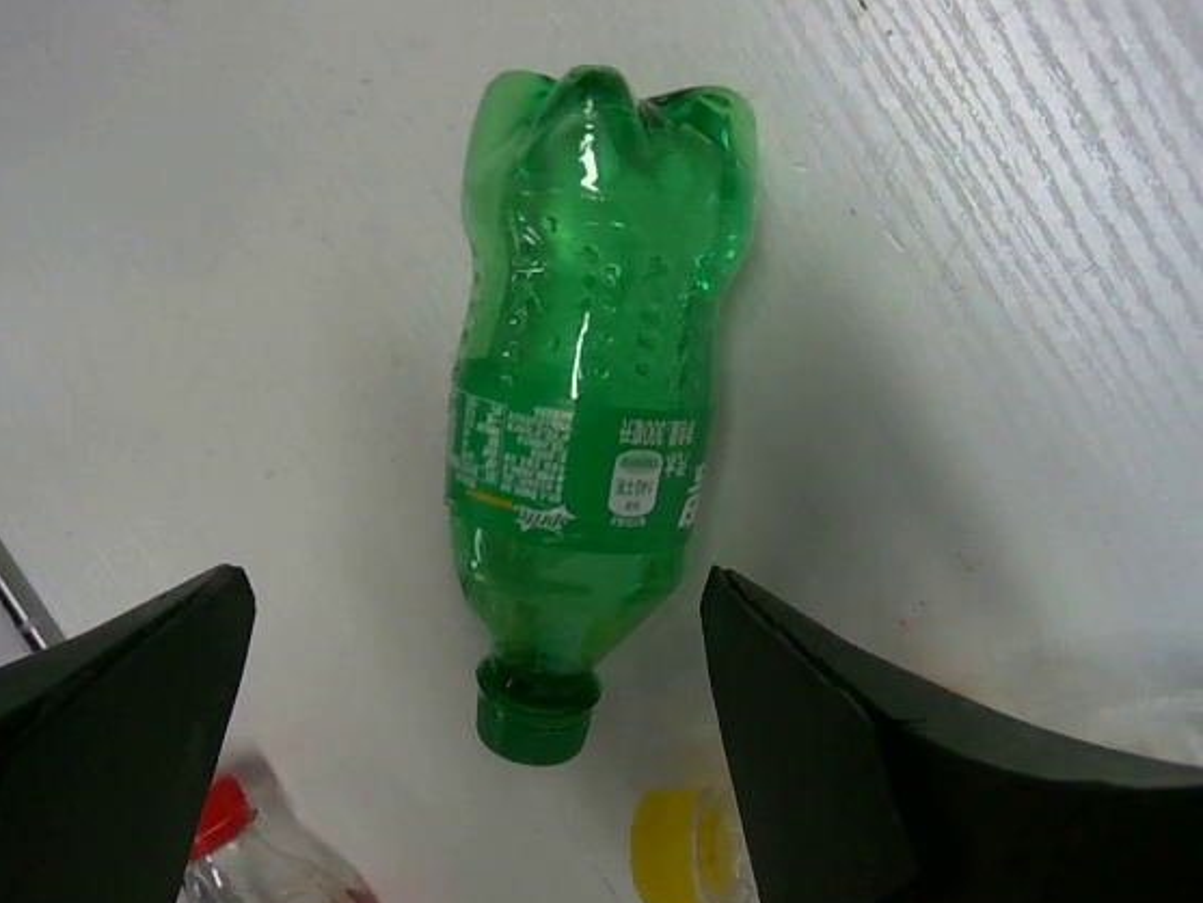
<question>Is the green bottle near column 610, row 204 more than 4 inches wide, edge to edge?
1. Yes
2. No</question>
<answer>2</answer>
